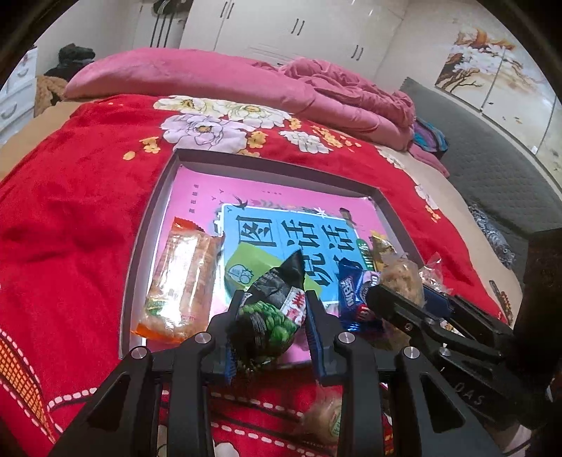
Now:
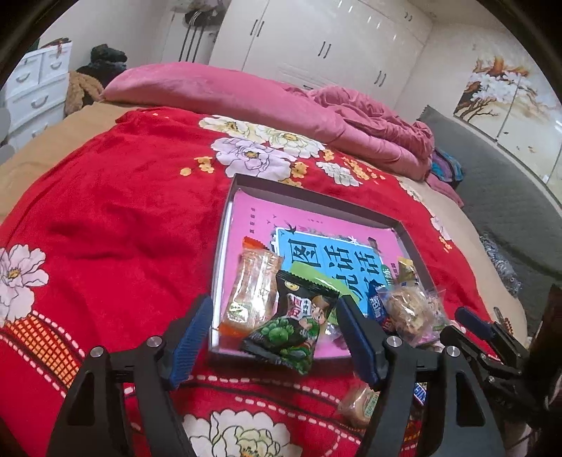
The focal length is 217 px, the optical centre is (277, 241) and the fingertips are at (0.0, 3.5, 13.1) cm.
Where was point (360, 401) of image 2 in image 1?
[326, 418]
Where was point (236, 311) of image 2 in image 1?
[153, 310]
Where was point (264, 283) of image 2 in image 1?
[189, 272]
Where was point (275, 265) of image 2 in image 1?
[205, 249]
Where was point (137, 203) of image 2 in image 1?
[76, 195]
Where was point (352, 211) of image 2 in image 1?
[318, 179]
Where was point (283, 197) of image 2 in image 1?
[233, 169]
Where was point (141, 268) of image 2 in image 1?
[75, 264]
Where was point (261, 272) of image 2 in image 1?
[187, 258]
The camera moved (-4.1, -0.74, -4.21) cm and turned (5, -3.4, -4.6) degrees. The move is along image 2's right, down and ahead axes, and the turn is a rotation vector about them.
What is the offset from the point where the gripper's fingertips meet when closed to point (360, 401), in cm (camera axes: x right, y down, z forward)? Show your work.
Match in image 1: (326, 418)
Lens distortion: significant, but it mostly cancels in the depth
With the camera's turn undone = (326, 418) rotated by (-5, 3.4, 4.6) degrees = (328, 459)
Parallax in y = 459 - 401 = 58 px
Pixels from centre = 459 - 241 = 218 px
Depth = (focal length · move down - pixels from centre · move ahead) / parallax = (217 · (-0.74) - 218 · (-4.21)) / 58 = (-160.58 - (-917.78)) / 58 = 757.2 / 58 = 13.1 cm
Right of the camera ≈ 6.8 cm
Down from the camera ≈ 13.0 cm
From the fingertips = (right, down, depth) - fingertips = (6.8, 13.0, 13.1) - (0.0, 3.5, 13.1) = (6.8, 9.5, 0.0) cm
If I closed now, would that point be between the fingertips? no
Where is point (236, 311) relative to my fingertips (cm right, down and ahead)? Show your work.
Match in image 1: (153, 310)
Lens distortion: too large to triangulate
Depth ≈ 15.6 cm
Right of the camera ≈ -3.1 cm
Down from the camera ≈ 5.3 cm
From the fingertips = (right, down, depth) - fingertips = (-3.1, 5.3, 15.6) - (0.0, 3.5, 13.1) = (-3.1, 1.8, 2.5) cm
If I closed now, would that point be between the fingertips? no
